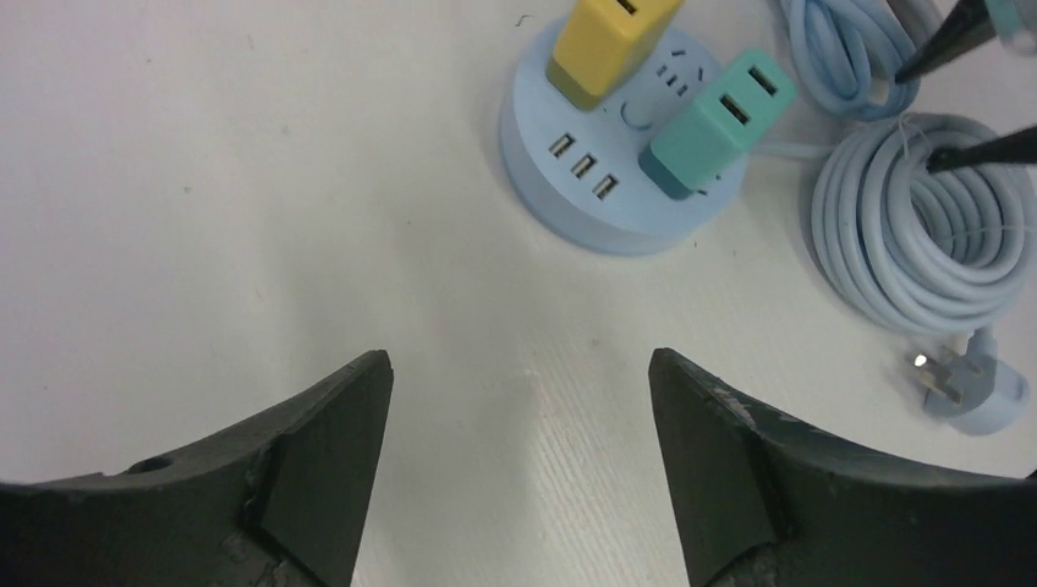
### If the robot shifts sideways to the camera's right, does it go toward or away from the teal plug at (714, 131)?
toward

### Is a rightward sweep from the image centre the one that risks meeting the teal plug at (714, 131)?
yes

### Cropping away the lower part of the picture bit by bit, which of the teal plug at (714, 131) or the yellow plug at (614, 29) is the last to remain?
the yellow plug

